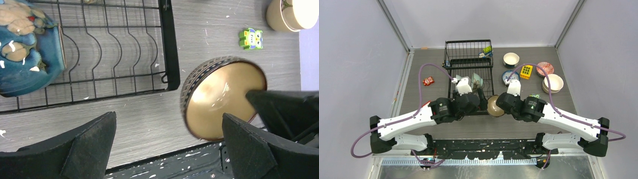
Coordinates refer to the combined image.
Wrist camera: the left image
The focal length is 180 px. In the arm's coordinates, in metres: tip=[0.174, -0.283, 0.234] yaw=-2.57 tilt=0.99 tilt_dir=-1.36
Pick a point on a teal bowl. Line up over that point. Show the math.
Teal bowl: pixel (24, 46)
Going straight down, the gripper lands at: (116, 108)
Gap right in the picture ≈ -0.117 m
Gap up in the picture ≈ 0.072 m
Picture right, in the arm's axes = (cos(yaw), sin(yaw)) = (cos(-2.57), sin(-2.57)) = (-0.841, -0.541)
Picture up, in the arm's axes = (-sin(yaw), cos(yaw)) = (0.541, -0.841)
Move = gap right × picture right + gap up × picture up = -0.117 × (-0.841, -0.541) + 0.072 × (0.541, -0.841) = (0.137, 0.003) m
Goal = tip + move = (0.174, -0.283) + (0.137, 0.003) = (0.311, -0.280) m
Length of the move = √(0.137² + 0.003²) = 0.137 m
Lined up already (within 0.02 m)? 0.137 ≥ 0.02, so no
